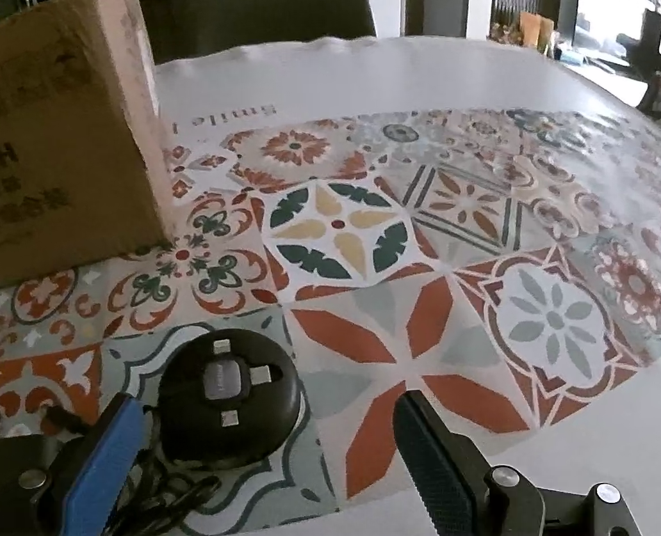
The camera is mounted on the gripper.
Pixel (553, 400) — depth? 154 millimeters
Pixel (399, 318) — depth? 183 millimeters
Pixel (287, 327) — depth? 178 millimeters
